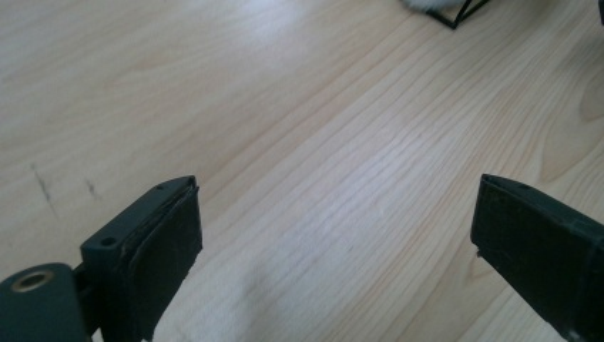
1. Please tell me the depth of the surface at (x=436, y=244) as seen from the camera.
A) 55 cm
B) 15 cm
C) 29 cm
B) 15 cm
2. Work out which of the surface at (x=348, y=77) and the surface at (x=318, y=295) is closer to the camera.
A) the surface at (x=318, y=295)
B) the surface at (x=348, y=77)
A) the surface at (x=318, y=295)
3. camera distance: the surface at (x=472, y=304) less than the surface at (x=559, y=302)?
A) Yes
B) No
B) No
4. Distance from camera to the surface at (x=456, y=268): does it exceed 40 cm?
A) Yes
B) No
B) No
5. How far back from the lens is the surface at (x=225, y=213)?
A) 33 cm
B) 16 cm
C) 8 cm
B) 16 cm
6. Now find how far the surface at (x=456, y=268) is from the surface at (x=348, y=77).
A) 13 cm
B) 26 cm
A) 13 cm
